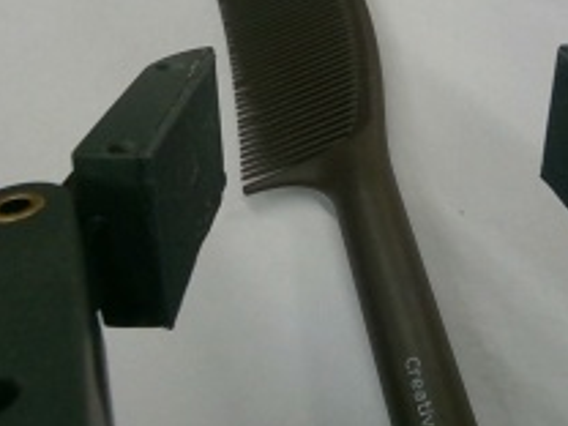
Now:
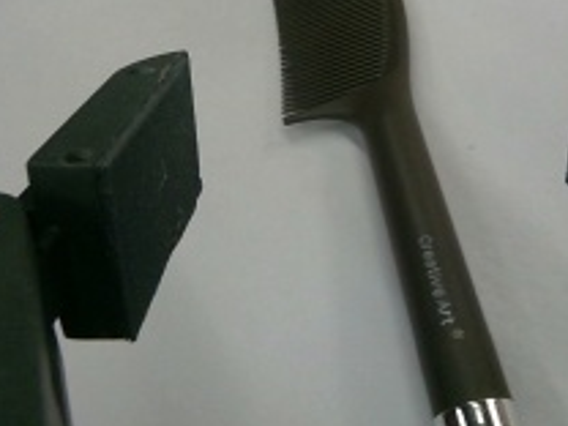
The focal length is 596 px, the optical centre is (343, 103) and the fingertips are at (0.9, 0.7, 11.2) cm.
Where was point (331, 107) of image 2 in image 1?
[299, 171]
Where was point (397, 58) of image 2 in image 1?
[370, 107]
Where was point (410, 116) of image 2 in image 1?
[388, 180]
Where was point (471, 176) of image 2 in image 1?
[460, 251]
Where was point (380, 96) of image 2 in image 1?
[353, 161]
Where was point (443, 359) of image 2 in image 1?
out of view
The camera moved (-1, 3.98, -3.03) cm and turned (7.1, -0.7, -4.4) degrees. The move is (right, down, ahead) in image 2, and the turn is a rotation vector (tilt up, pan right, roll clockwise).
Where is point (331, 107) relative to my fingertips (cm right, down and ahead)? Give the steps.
Match in image 1: (299, 171)
Lens distortion: small
With the camera's turn undone = (299, 171) rotated by (-7.1, 0.7, 4.4) degrees = (297, 244)
Parallax in y = 244 - 107 = 137 px
Pixels from centre = 244 - 103 = 141 px
Depth = (focal length * move down - pixels from centre * move ahead) / parallax = (596 * 3.98 - 141 * (-3.03)) / 137 = (2372.08 - (-427.23)) / 137 = 2799.31 / 137 = 20.4 cm
Right of the camera = (x - centre x) * depth / focal length = (331 - 343) * 20.4 / 596 = -0.4 cm
Down from the camera = (y - centre y) * depth / focal length = (107 - 103) * 20.4 / 596 = 0.1 cm
From the fingertips = (right, down, depth) - fingertips = (-0.4, 0.1, 20.4) - (0.9, 0.7, 11.2) = (-1.3, -0.6, 9.2) cm
Would the fingertips close on that exact spot? no
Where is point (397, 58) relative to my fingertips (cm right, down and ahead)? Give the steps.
Match in image 1: (370, 107)
Lens distortion: small
With the camera's turn undone = (370, 107) rotated by (-7.1, 0.7, 4.4) degrees = (374, 184)
Parallax in y = 184 - 58 = 126 px
Pixels from centre = 184 - 103 = 81 px
Depth = (focal length * move down - pixels from centre * move ahead) / parallax = (596 * 3.98 - 81 * (-3.03)) / 126 = (2372.08 - (-245.43)) / 126 = 2617.51 / 126 = 20.8 cm
Right of the camera = (x - centre x) * depth / focal length = (397 - 343) * 20.8 / 596 = 1.9 cm
Down from the camera = (y - centre y) * depth / focal length = (58 - 103) * 20.8 / 596 = -1.6 cm
From the fingertips = (right, down, depth) - fingertips = (1.9, -1.6, 20.8) - (0.9, 0.7, 11.2) = (1.0, -2.3, 9.6) cm
Would the fingertips close on that exact spot? no
